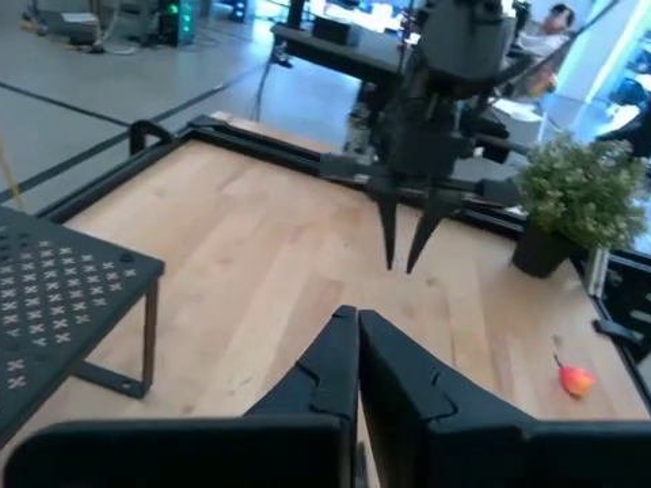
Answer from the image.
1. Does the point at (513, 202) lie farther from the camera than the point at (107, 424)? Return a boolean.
True
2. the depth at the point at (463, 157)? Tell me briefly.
Maybe 358 mm.
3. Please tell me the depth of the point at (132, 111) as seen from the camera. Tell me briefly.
Depth: 3047 mm.
